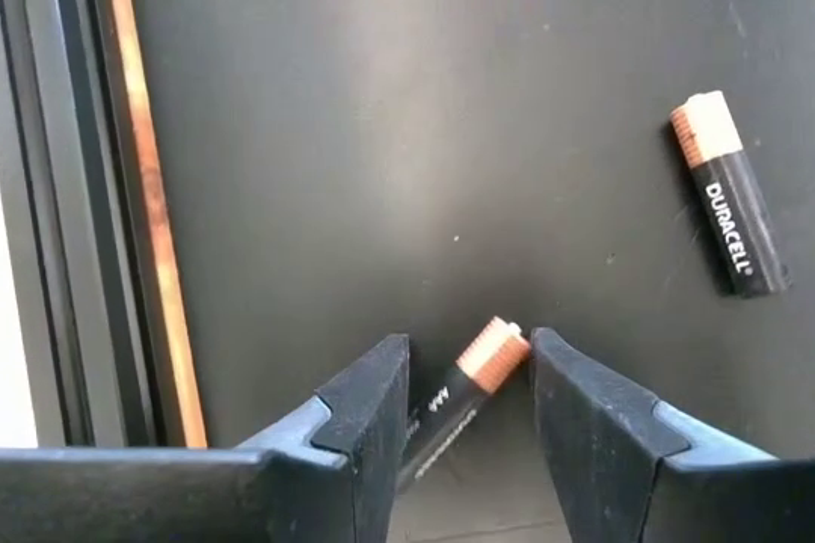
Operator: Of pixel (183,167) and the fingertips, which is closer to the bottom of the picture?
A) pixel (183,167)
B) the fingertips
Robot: B
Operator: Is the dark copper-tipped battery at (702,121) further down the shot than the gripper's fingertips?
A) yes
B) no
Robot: B
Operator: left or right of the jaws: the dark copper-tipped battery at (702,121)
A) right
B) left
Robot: A
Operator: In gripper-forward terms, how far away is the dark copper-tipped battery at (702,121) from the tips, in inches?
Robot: 0.3 inches
